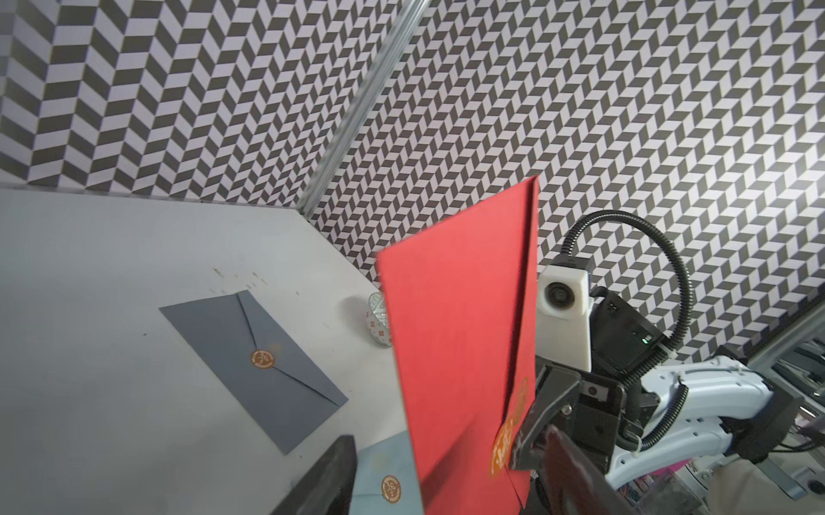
> For grasp planning: is the width of the dark grey envelope more than 8 in?
no
> Direction in the image for moving the round orange seal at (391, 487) to the dark grey envelope? Answer up or down.
up
